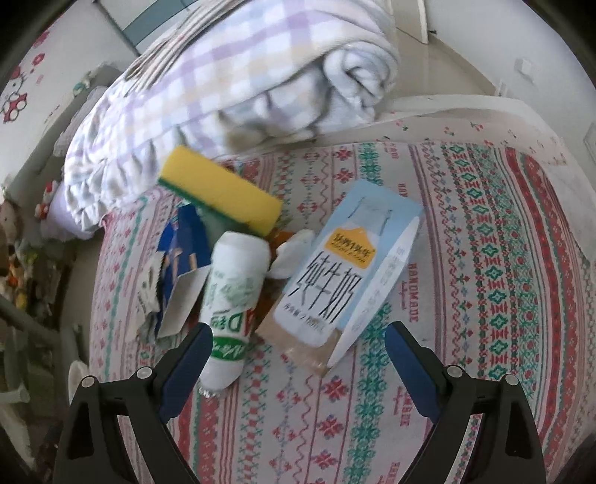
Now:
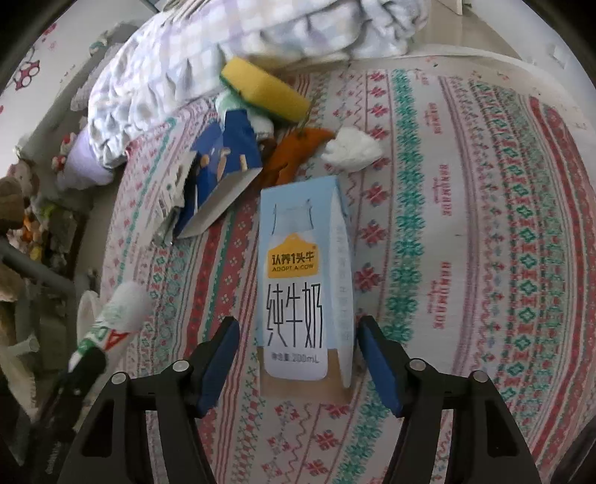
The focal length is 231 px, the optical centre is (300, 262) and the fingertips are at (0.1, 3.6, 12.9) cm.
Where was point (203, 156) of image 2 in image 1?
[166, 257]
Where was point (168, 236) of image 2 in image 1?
[151, 335]
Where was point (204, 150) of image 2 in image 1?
[166, 249]
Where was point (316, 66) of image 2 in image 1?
[280, 146]
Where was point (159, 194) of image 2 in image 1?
[136, 287]
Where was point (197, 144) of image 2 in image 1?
[164, 238]
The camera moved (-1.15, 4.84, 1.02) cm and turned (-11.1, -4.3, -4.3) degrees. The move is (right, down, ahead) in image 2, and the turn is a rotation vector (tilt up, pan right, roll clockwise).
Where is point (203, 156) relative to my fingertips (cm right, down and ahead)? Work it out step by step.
In image 1: (166, 257)
Lens distortion: too large to triangulate
Depth ≈ 16.1 cm
Right of the camera ≈ -7.9 cm
Down from the camera ≈ -8.6 cm
From the fingertips = (right, down, depth) - fingertips = (-7.9, -8.6, 16.1) - (0.1, 3.6, 12.9) = (-8.0, -12.2, 3.2) cm
Is that point where the fingertips would close? no
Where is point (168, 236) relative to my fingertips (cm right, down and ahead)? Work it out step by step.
In image 1: (151, 335)
Lens distortion: too large to triangulate
Depth ≈ 18.7 cm
Right of the camera ≈ -12.1 cm
Down from the camera ≈ -2.4 cm
From the fingertips = (right, down, depth) - fingertips = (-12.1, -2.4, 18.7) - (0.1, 3.6, 12.9) = (-12.2, -6.0, 5.8) cm
Is that point where the fingertips would close? no
